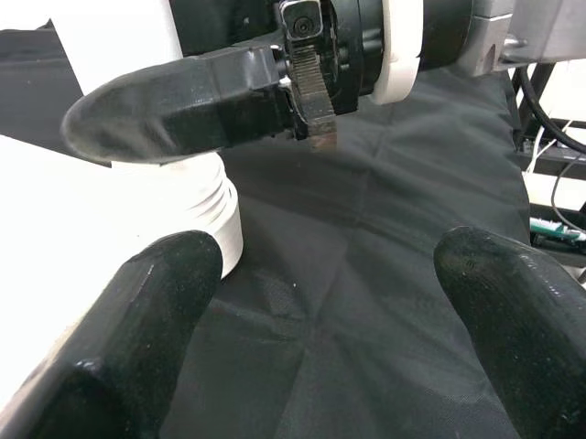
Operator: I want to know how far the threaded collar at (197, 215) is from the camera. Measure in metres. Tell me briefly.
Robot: 0.158 metres.
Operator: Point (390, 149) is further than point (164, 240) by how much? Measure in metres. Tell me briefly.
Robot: By about 0.193 metres.
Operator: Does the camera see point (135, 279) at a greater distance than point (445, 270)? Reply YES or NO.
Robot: NO
